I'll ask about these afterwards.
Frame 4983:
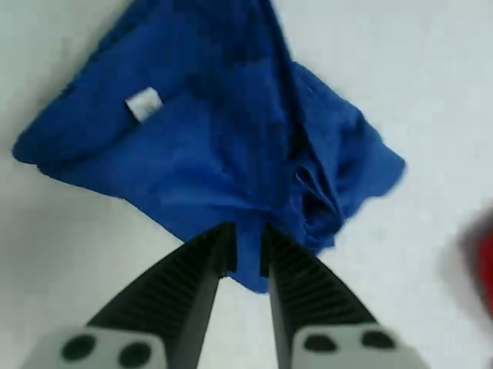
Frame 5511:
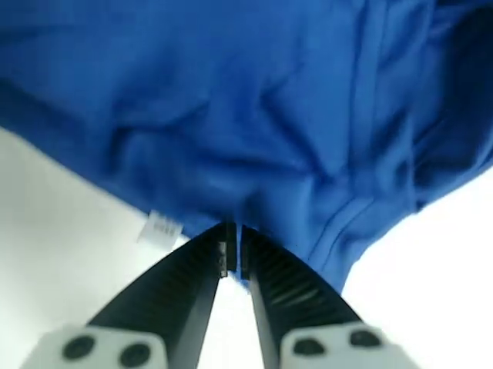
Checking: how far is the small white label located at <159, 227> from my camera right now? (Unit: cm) roughly 15.5 cm
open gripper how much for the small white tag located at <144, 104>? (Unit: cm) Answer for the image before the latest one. roughly 1.8 cm
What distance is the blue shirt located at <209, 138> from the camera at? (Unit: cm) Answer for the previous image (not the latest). roughly 20.3 cm
